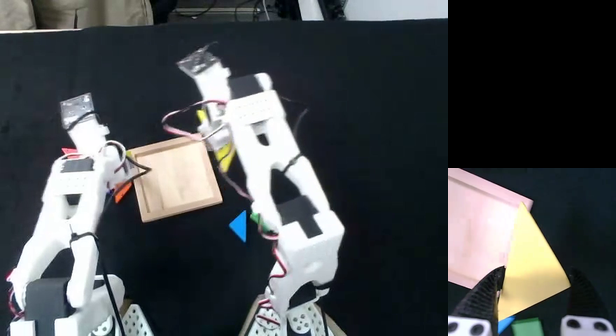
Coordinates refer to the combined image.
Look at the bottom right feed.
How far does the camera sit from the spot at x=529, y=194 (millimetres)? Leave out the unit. 165
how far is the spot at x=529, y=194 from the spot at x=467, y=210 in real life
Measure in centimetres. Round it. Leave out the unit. 7
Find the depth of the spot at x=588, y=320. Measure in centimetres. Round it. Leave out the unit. 8
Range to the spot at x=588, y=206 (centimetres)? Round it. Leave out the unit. 17
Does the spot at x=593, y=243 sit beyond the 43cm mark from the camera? No
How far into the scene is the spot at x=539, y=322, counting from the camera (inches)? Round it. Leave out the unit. 8
